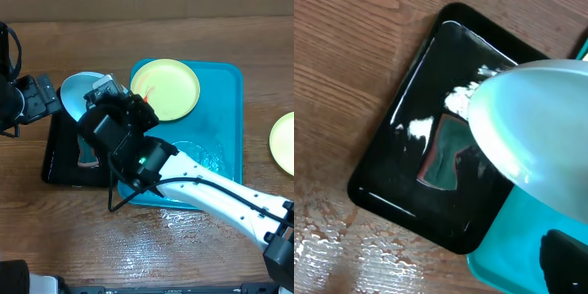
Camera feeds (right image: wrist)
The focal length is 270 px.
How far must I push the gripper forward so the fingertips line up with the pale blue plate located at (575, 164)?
Roughly 13.2 cm.
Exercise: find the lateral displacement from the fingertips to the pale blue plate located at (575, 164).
Should be 14.4 cm right.
